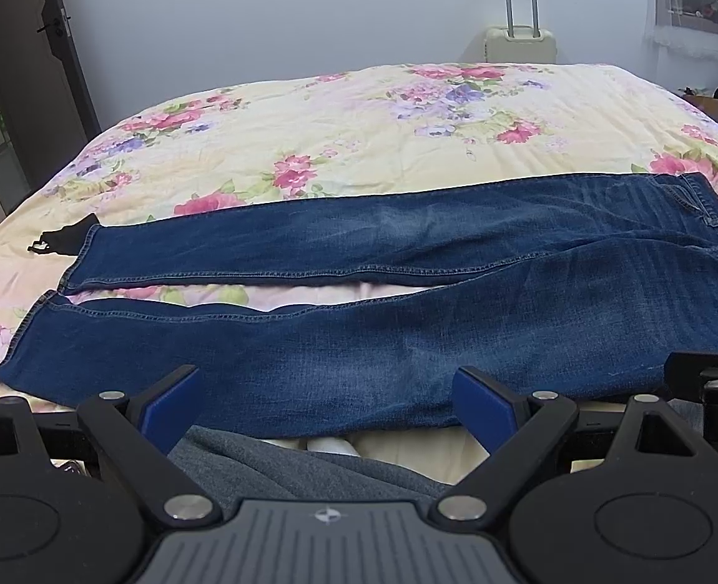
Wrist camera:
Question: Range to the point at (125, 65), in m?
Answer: Estimated at 2.237 m.

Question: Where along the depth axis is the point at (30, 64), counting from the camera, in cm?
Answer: Close to 199.3 cm.

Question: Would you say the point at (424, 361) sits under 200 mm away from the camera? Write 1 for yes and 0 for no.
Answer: 0

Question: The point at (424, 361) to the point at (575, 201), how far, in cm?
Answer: Somewhere around 36.8 cm.

